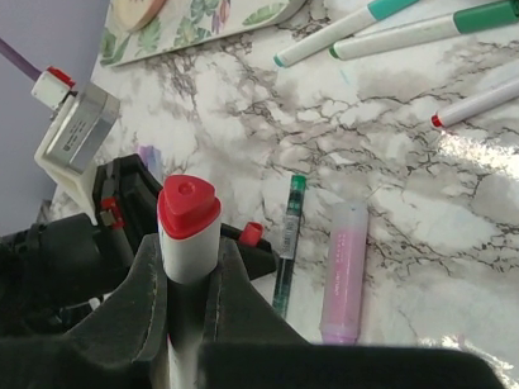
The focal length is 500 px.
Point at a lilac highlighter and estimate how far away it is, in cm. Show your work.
Location: (350, 219)
Opposite edges: (328, 271), (362, 274)
Size in the image = √((362 - 328)² + (274 - 271)²) = 34 px
Real size ≈ 2.0 cm
Distance = focal length · real size / size in the image = 500 · 2.0 / 34 = 29.4 cm
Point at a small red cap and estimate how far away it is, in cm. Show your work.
Location: (190, 207)
Opposite edges: (174, 175), (198, 232)
Size in the image = √((198 - 174)² + (232 - 175)²) = 62 px
Real size ≈ 1.3 cm
Distance = focal length · real size / size in the image = 500 · 1.3 / 62 = 10.5 cm
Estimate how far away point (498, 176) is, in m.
0.241
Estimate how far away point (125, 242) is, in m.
0.296
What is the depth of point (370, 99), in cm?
31.7
